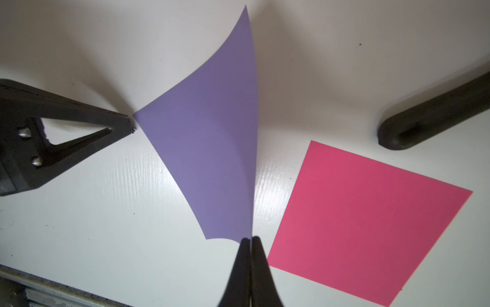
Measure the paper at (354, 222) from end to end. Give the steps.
Physical size ≈ 14.5 cm
Opposite edges: (289, 199), (429, 249)
Size in the image = √((429 − 289)² + (249 − 199)²) = 149 px
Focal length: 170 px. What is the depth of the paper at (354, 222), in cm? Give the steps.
Distance from the camera = focal length × physical size / size in the image = 170 × 14.5 / 149 = 16.5 cm
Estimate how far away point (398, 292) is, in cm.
18.8
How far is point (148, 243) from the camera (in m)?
0.214
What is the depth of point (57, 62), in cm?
16.5
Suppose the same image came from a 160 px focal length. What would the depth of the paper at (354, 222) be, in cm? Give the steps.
Distance from the camera = focal length × physical size / size in the image = 160 × 14.5 / 149 = 15.6 cm
